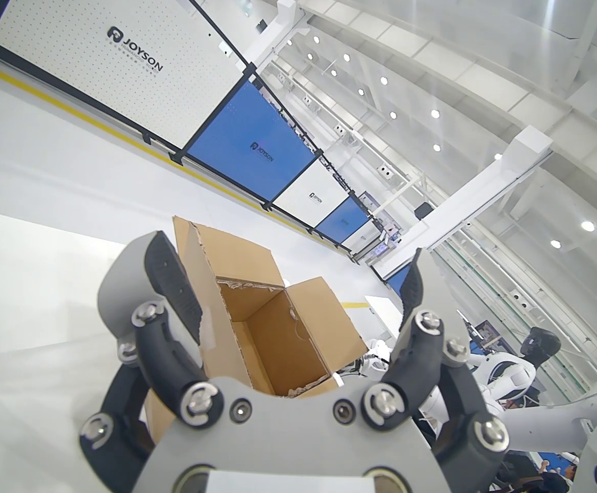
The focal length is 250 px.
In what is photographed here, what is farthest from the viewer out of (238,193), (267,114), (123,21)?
(238,193)

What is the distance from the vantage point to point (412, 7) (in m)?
4.37

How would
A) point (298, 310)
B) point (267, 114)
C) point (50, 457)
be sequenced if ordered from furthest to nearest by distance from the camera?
point (267, 114) → point (298, 310) → point (50, 457)

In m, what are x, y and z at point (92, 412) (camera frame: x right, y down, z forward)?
(-0.283, 0.228, 0.317)

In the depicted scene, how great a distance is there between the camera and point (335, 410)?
0.204ft

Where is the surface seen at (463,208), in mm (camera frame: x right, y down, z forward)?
(3442, -793, 5076)

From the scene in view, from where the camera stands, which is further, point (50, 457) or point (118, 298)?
point (50, 457)

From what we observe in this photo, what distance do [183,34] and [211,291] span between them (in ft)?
7.54

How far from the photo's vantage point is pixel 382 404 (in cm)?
5.9

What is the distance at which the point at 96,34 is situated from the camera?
144.1 centimetres

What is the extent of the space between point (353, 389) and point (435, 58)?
6.66 metres

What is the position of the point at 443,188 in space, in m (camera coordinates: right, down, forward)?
(3.799, -1.510, 6.380)

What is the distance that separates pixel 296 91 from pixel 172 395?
7.85 metres

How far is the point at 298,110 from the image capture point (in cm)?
661.7

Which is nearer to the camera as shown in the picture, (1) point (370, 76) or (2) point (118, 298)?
(2) point (118, 298)

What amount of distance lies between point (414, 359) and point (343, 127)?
7.52 metres

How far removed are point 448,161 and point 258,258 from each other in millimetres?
7348

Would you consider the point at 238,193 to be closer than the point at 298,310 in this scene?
No

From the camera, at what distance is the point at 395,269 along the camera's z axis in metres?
5.78

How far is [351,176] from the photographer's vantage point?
268.47 inches

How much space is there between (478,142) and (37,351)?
7020 millimetres

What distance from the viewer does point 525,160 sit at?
4026 millimetres

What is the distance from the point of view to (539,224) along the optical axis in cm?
546.2
